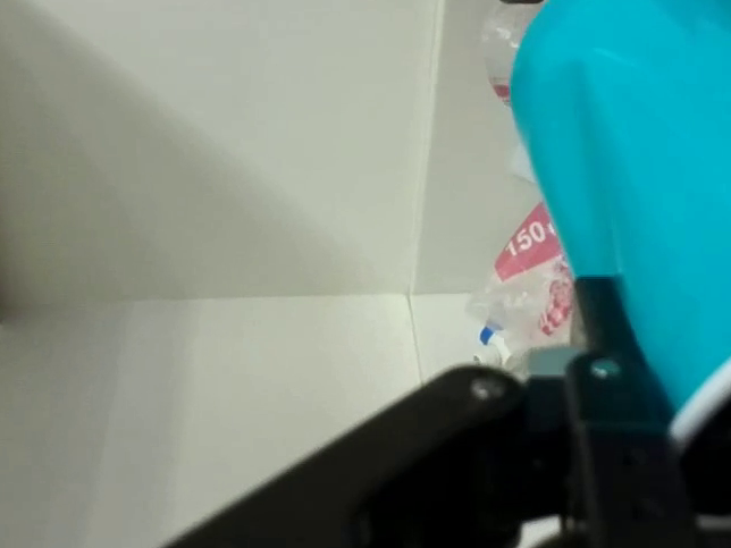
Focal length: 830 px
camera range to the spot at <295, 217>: 71 cm
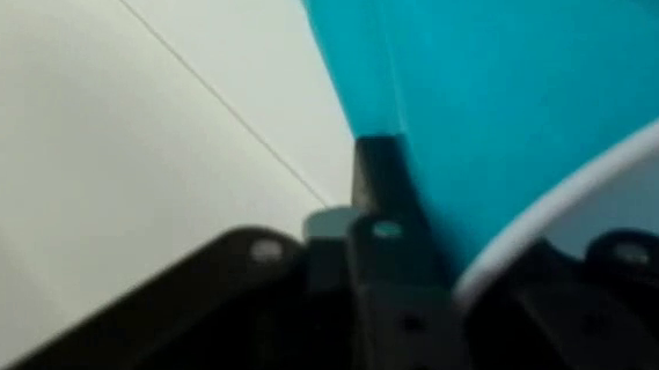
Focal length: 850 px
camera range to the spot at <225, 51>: 64 cm
